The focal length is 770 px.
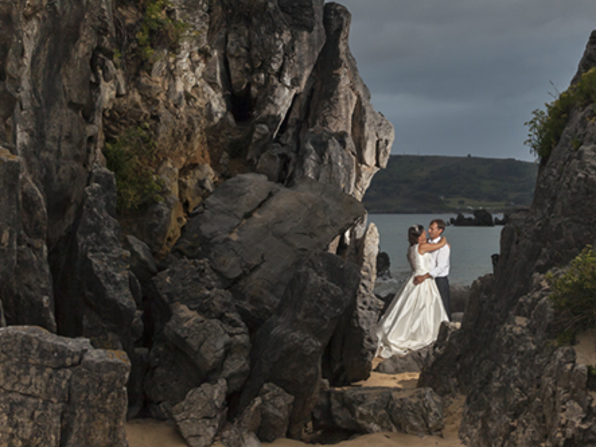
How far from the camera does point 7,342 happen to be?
700 centimetres

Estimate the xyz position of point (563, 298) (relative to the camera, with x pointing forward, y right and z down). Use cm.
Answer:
(879, 308, 85)

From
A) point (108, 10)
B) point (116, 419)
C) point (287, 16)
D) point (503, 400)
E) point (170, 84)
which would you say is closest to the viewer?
point (116, 419)

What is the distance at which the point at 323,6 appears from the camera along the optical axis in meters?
18.6

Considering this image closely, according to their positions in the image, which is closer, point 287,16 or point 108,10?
point 108,10

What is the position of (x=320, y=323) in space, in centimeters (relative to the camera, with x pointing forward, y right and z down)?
(1185, 39, 144)

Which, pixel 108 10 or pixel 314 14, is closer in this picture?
pixel 108 10

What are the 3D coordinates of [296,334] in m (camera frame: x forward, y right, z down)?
(11.74, 0.04, 1.57)

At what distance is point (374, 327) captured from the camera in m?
18.7

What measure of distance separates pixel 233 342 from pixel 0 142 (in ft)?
14.8

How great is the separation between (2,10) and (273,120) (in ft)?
26.8

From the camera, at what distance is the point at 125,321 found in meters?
11.7

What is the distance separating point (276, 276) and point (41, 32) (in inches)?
198

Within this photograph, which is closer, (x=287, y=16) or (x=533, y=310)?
(x=533, y=310)

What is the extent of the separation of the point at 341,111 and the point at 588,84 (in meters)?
8.55

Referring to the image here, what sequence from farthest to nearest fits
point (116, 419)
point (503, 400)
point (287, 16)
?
point (287, 16)
point (503, 400)
point (116, 419)

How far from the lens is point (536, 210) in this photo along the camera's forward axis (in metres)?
11.6

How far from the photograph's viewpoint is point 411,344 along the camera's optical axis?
17.8m

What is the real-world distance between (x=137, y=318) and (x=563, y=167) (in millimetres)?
6553

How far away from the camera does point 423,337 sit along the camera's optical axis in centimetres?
1783

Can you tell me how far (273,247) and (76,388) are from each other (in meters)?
5.90

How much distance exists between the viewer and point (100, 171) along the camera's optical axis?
11503 mm

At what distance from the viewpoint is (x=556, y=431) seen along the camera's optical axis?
27.0ft
